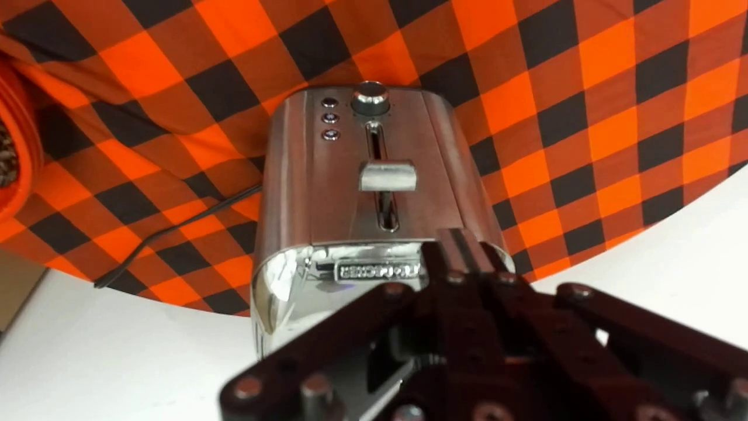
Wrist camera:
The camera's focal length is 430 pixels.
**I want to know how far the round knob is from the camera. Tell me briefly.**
Around 11.2 inches.

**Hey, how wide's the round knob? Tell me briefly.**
Around 0.9 inches across.

